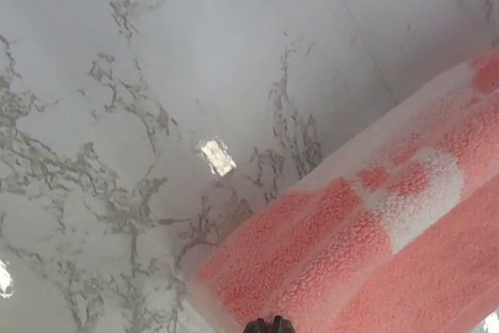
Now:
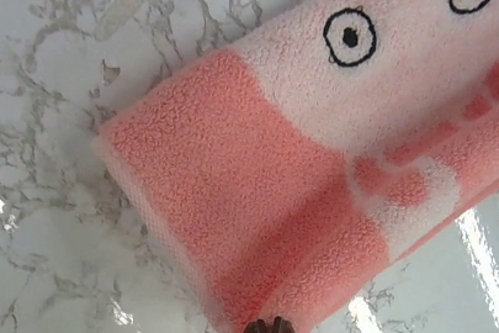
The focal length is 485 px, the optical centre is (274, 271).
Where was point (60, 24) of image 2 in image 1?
[198, 239]
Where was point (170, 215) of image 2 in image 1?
out of view
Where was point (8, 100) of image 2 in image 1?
[163, 292]
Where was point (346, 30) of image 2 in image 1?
hidden
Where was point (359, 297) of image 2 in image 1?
out of view
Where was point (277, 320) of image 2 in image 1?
on the gripper
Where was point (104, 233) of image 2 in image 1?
out of view
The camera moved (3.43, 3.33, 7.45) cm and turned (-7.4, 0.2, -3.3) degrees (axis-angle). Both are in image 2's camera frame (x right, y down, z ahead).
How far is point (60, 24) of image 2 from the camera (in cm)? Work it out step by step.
Same point in image 1: (198, 239)
Lens distortion: small
Corrected for the turn = (198, 239) rotated by (7.4, -0.2, 3.3) degrees = (199, 171)
Disparity in y = 171 - 24 = 147 px
Pixels from centre = 171 - 271 = -100 px
Depth = (focal length * move down - pixels from centre * move ahead) / disparity = (485 * 3.33 - (-100) * 7.45) / 147 = (1615.05 - (-745)) / 147 = 2360.05 / 147 = 16.1 cm
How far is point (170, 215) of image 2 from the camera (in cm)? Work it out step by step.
Same point in image 1: out of view, so can't triangulate
Depth ≈ 16.8 cm
